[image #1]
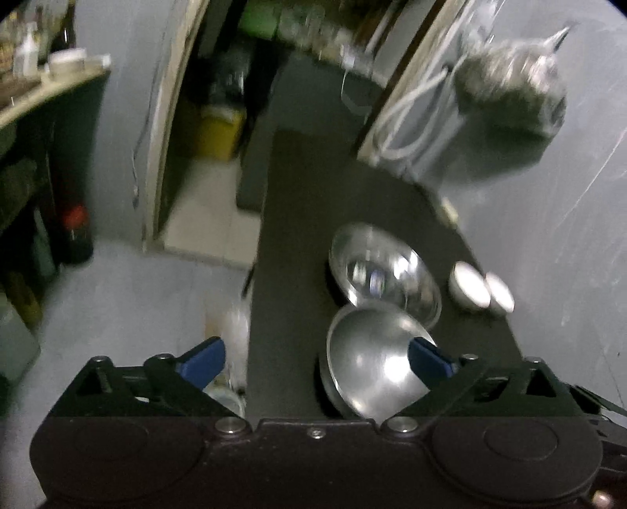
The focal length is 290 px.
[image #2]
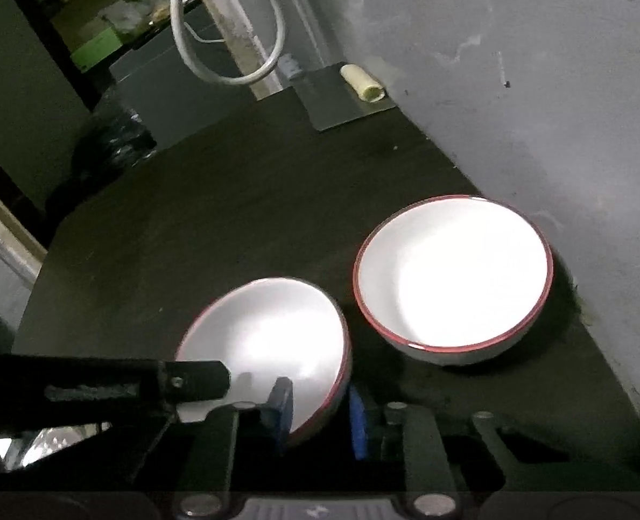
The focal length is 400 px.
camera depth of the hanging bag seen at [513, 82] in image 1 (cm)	39.4
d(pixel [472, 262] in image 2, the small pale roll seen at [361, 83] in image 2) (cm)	27.7
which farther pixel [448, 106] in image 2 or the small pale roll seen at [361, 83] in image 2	small pale roll seen at [361, 83] in image 2
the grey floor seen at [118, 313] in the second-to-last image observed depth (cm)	89.9
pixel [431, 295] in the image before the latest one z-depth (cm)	37.0
